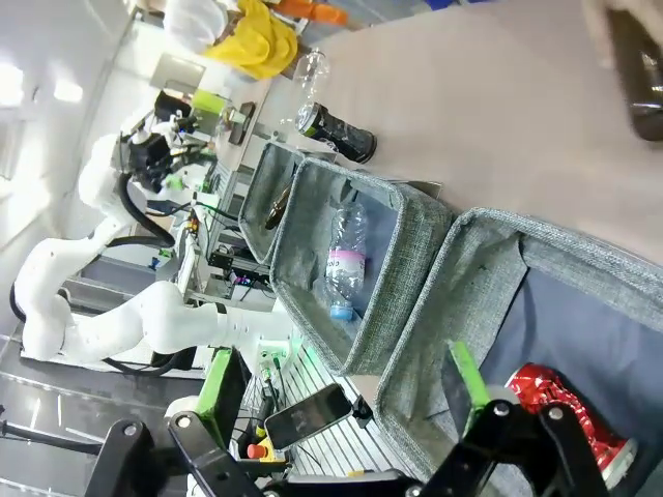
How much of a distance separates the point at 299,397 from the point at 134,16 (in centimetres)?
587.4

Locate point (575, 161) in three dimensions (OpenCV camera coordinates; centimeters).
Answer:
(23.1, -9.0, 29.6)

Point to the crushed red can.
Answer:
(565,398)

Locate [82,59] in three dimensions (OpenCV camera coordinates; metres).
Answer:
(-2.953, -2.327, 3.294)

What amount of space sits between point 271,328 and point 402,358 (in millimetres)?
686

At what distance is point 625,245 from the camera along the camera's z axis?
241mm

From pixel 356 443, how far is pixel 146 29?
20.053 ft

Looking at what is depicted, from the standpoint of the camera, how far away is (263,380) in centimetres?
98.9

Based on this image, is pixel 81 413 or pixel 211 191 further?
pixel 81 413

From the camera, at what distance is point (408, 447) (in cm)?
30.0

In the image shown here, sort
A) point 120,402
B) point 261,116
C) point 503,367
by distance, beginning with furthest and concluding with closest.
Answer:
point 120,402 → point 261,116 → point 503,367

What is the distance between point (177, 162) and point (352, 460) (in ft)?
2.230

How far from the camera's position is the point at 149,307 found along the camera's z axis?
0.804 meters

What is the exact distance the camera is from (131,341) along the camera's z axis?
2.561ft

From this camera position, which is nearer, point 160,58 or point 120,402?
point 120,402

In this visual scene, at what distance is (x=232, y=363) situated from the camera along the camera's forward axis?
130mm

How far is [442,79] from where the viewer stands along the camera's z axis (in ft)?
1.614

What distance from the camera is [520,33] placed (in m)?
0.371
